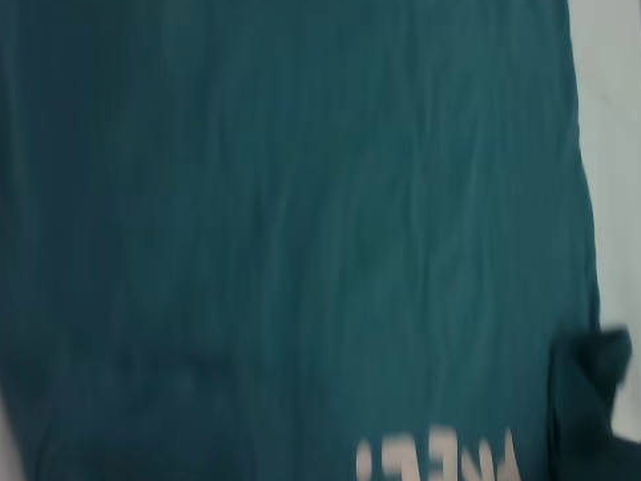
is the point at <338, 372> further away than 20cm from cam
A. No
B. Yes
B

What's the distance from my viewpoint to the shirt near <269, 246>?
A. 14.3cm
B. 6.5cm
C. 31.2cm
C

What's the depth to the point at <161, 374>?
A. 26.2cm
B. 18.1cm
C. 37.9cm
A

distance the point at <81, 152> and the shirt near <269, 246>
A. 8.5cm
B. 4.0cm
A

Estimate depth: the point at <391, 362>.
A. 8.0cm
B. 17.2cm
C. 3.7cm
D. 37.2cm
D

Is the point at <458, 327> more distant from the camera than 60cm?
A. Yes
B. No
B

